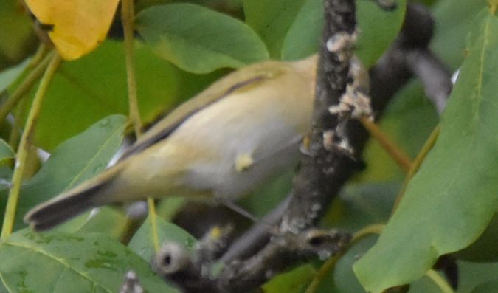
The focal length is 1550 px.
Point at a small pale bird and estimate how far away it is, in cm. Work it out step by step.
Pixel: (206, 144)
Endpoints: (33, 226), (312, 93)
Size in the image = √((312 - 33)² + (226 - 93)²) = 309 px
True size ≈ 9.7 cm
Distance from the camera = focal length × true size / size in the image = 1550 × 9.7 / 309 = 48.7 cm
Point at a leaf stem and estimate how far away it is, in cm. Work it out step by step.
Pixel: (417, 164)
Endpoints: (392, 212), (438, 125)
Size in the image = √((438 - 392)² + (212 - 125)²) = 98 px
True size ≈ 2.6 cm
Distance from the camera = focal length × true size / size in the image = 1550 × 2.6 / 98 = 41.1 cm
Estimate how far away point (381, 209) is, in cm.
48.6
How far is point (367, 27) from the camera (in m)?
0.439
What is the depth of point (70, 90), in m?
0.541
